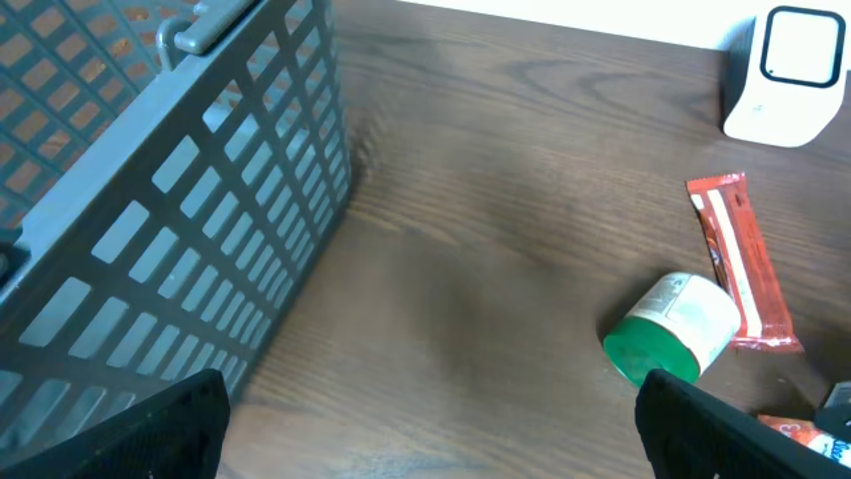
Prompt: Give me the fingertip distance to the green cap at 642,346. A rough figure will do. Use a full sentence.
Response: The Euclidean distance from the gripper fingertips to the green cap at 642,346 is 27cm.

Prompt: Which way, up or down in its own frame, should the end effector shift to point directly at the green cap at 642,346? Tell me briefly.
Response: It's down.

